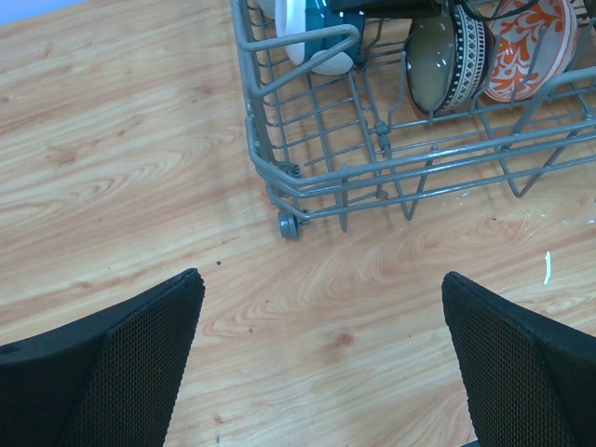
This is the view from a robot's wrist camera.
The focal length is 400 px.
Is it more than 20 centimeters from the camera to the spot at pixel 59,173? Format: JSON
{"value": true}
The spot at pixel 257,155 is how far from the camera, in centimeters? Round it. Format: JSON
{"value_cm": 28}
Tell me how far into the scene the spot at pixel 17,264 sits, measured from the camera. Use centimeters. Round it. Format: JSON
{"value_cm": 44}
Is the spot at pixel 386,392 more in the foreground than the spot at pixel 475,217? Format: JSON
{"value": true}
